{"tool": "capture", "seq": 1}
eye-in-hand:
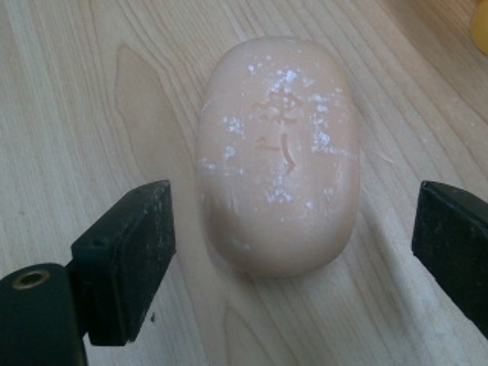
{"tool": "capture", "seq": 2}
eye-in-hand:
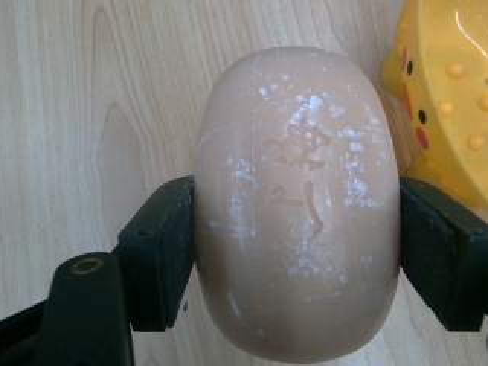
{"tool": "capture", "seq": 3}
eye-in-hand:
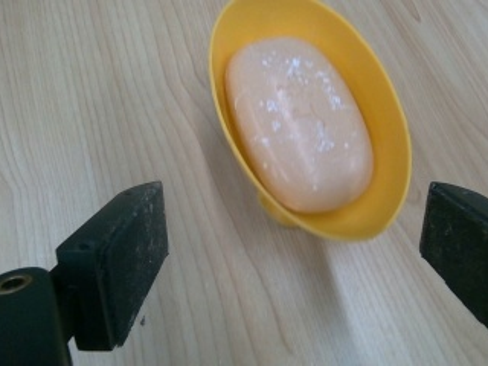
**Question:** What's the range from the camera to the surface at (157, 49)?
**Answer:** 21.8 cm

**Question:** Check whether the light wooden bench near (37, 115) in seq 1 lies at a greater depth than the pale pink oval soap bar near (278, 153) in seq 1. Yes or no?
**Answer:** Yes

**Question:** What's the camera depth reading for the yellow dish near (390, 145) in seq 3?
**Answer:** 13.9 cm

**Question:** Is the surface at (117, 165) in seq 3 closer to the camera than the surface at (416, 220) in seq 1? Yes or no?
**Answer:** No

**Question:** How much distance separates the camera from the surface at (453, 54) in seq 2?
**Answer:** 14.2 cm

